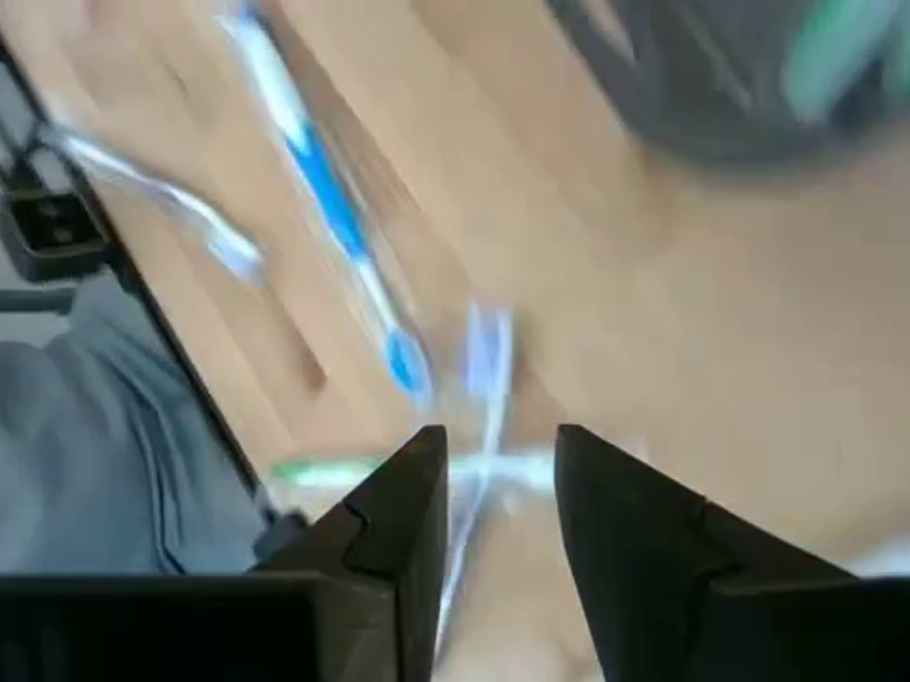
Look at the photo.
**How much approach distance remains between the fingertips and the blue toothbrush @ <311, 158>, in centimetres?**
16.0 centimetres

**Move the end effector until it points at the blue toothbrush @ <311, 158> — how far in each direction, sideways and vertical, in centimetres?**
6.2 centimetres left, then 3.9 centimetres up

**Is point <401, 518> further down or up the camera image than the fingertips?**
down

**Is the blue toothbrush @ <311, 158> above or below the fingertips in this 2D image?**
above

